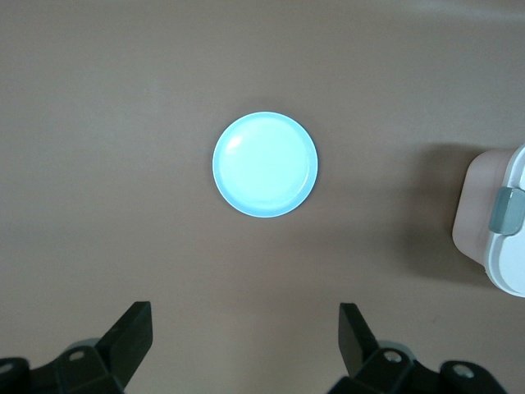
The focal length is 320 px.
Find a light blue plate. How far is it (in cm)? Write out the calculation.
Position in the image: (265, 164)
Endpoints: (212, 164), (317, 164)
Size in pixels = 317 - 212 = 105 px
Physical size ≈ 18.8 cm
Distance from the camera = focal length · physical size / size in pixels = 320 · 18.8 / 105 = 57.3 cm
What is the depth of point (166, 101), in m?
0.568
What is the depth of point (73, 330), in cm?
63.1
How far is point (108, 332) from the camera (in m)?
0.121
